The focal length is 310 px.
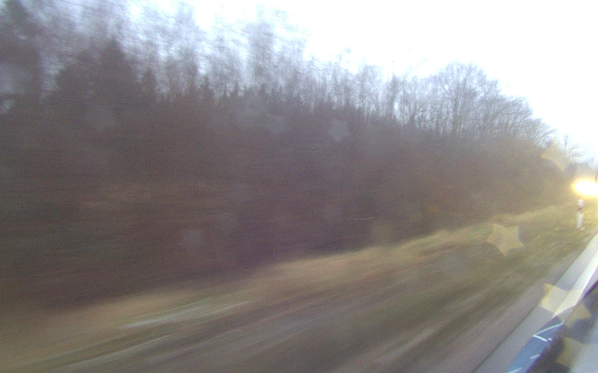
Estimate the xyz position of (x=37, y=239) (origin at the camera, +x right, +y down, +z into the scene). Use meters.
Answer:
(-4.42, 0.93, 5.30)

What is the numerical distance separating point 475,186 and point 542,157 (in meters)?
18.7

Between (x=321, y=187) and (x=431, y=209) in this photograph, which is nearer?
(x=321, y=187)

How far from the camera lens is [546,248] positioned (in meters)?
7.67

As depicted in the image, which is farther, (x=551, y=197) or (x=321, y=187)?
(x=551, y=197)

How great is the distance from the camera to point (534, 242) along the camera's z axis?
8.18 meters

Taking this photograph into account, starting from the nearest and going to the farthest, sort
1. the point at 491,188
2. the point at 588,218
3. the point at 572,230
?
1. the point at 572,230
2. the point at 588,218
3. the point at 491,188

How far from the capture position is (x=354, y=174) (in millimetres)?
11041

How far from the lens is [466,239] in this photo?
27.6ft

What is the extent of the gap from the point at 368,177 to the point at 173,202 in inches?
318

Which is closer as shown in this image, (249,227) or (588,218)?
(249,227)

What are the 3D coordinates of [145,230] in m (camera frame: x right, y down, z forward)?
(-2.77, 0.85, 5.71)

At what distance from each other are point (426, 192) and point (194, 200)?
938 cm

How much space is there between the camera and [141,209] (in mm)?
5481

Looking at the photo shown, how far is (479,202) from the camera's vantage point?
1632cm

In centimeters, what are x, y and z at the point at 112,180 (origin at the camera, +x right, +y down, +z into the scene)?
(-478, -6, 809)

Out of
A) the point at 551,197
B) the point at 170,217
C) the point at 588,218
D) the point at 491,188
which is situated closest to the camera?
the point at 170,217

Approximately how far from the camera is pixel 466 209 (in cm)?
1488

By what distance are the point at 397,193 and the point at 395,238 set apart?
2.04 metres

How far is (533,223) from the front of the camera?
13.2 meters

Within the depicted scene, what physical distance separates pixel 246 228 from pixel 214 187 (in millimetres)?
1164

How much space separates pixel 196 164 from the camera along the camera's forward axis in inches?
250

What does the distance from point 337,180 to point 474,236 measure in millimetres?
4618
